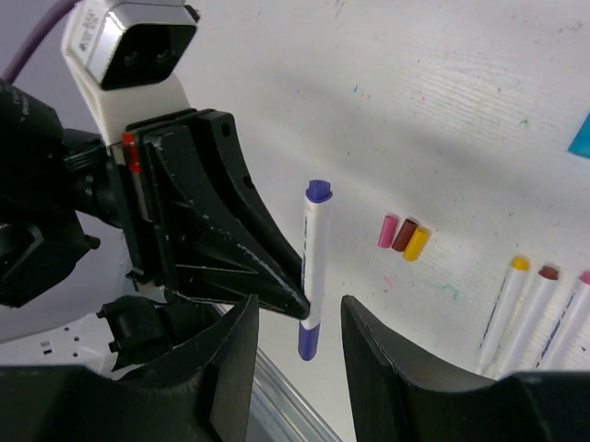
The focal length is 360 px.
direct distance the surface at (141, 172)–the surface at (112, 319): 34.1 cm.
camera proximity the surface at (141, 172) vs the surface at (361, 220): The surface at (141, 172).
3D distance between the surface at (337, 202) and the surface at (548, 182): 19.0 cm.
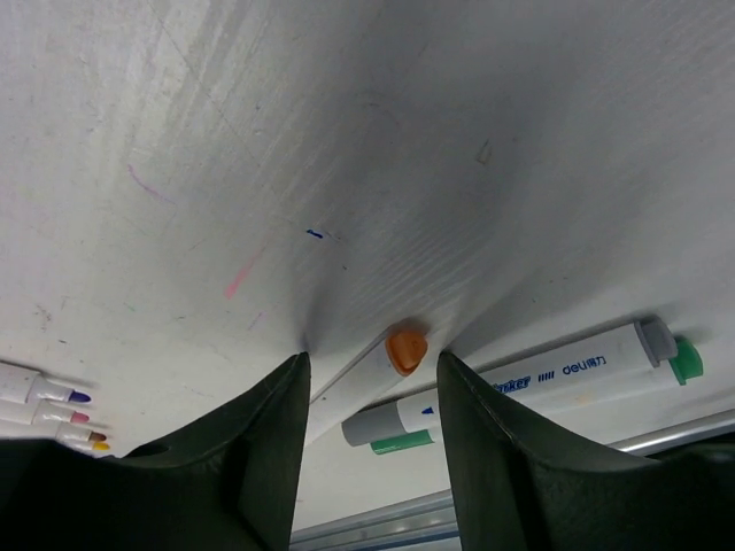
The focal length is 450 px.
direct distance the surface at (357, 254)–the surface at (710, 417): 14.4 cm.
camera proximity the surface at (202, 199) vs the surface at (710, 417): The surface at (202, 199).
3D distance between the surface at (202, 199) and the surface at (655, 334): 12.1 cm.
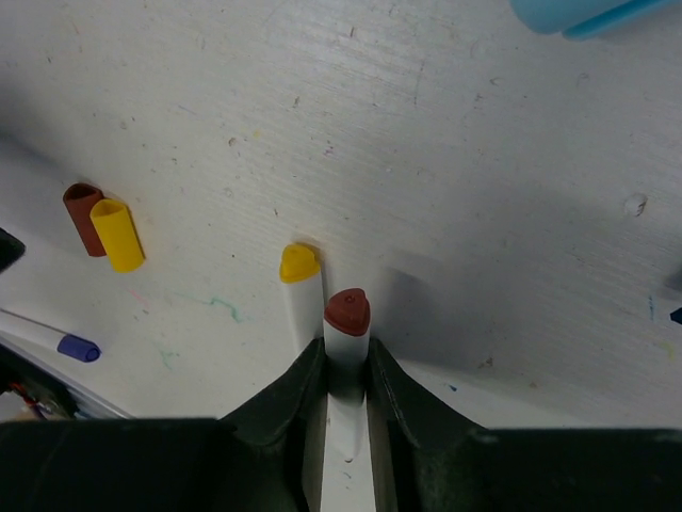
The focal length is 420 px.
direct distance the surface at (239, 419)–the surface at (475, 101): 8.2 cm.
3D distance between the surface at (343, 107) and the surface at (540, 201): 5.0 cm.
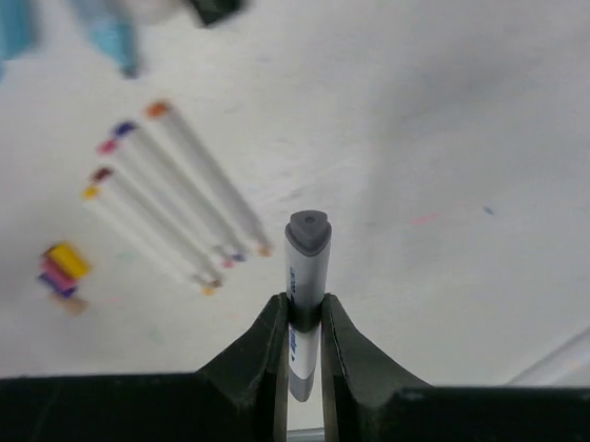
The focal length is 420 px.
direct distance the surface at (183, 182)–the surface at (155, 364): 21.0 cm.
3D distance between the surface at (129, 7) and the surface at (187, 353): 26.5 cm.
